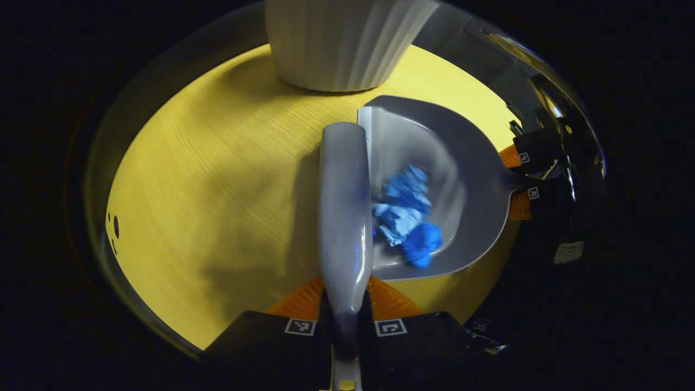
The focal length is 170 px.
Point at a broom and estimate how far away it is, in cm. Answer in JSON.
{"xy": [343, 206], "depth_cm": 10.7}
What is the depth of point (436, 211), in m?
0.166
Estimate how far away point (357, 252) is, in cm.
9.8
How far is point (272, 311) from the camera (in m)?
0.074
